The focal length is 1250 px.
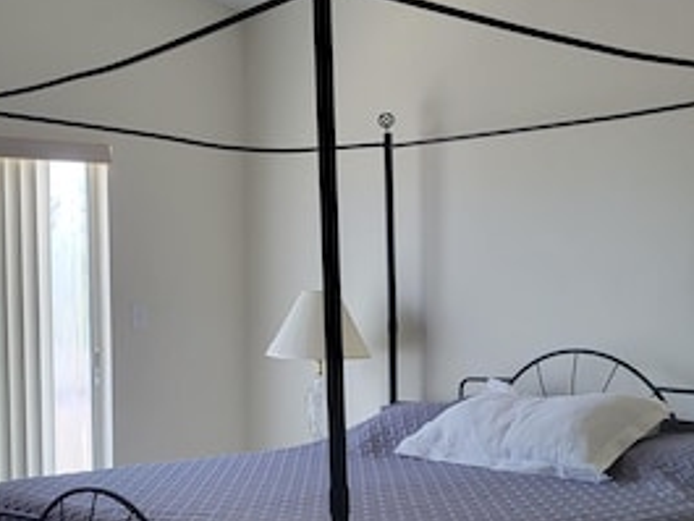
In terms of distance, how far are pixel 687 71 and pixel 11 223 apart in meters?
2.61

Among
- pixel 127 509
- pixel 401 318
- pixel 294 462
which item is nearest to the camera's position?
pixel 127 509

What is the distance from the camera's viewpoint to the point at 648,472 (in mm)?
3659

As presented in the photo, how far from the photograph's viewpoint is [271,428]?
575 cm

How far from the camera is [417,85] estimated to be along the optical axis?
16.7 feet

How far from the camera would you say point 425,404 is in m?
4.61

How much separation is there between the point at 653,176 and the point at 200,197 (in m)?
2.17

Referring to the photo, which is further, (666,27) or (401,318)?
(401,318)

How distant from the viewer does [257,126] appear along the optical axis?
5.82 metres

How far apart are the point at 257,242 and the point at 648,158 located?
206 cm

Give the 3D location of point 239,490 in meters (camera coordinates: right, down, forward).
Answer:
(-0.31, 0.67, 3.58)

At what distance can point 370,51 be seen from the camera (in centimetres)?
528

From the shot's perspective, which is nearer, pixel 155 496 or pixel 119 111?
pixel 155 496

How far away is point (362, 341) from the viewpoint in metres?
5.04

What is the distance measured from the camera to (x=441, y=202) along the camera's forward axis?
16.4ft

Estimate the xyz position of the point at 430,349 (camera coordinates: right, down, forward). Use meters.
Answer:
(0.33, 0.36, 5.01)

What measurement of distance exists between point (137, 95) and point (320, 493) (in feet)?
8.26

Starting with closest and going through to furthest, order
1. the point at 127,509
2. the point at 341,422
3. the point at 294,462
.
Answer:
the point at 341,422 → the point at 127,509 → the point at 294,462

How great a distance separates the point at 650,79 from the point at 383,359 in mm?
1557

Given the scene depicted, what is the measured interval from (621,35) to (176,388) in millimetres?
2433

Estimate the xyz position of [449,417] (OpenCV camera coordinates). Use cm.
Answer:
(34, 54, 426)

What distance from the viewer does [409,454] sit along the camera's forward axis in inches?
168

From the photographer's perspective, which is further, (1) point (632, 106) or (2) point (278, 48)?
(2) point (278, 48)
